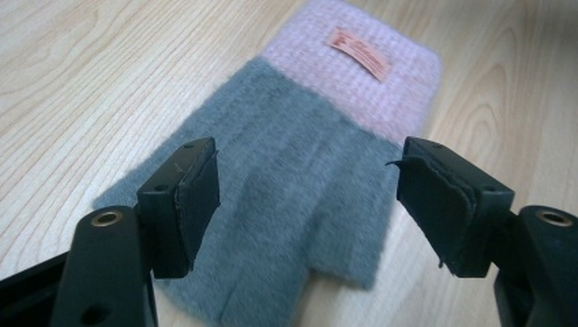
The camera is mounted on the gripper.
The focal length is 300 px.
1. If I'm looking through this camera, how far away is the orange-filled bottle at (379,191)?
Can't see any orange-filled bottle
2. At what distance from the camera does the spot at pixel (330,126) appear?
5.4 inches
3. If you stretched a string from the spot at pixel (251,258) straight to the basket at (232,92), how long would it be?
Not in frame
